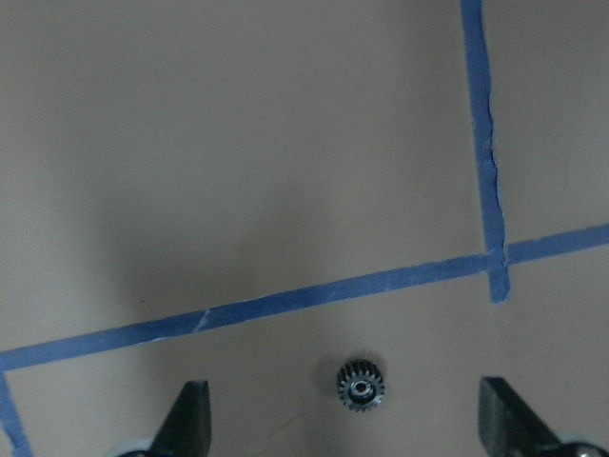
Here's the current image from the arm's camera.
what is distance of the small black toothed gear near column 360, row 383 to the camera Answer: around 0.236 m
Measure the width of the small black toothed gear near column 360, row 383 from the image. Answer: around 0.024 m
